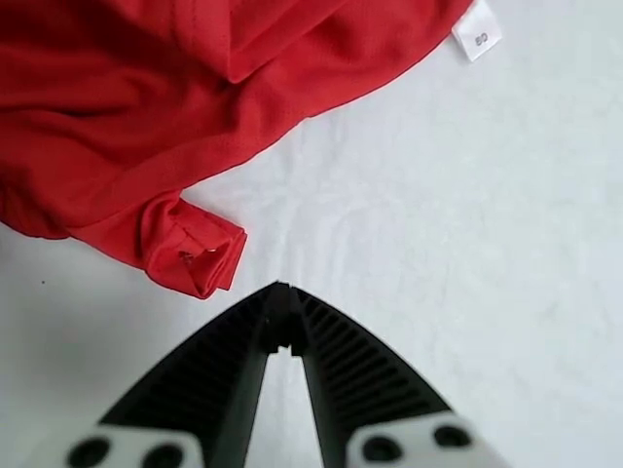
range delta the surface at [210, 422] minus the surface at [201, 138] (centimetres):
-7.5
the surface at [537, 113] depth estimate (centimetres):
17.1
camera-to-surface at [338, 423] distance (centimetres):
8.2
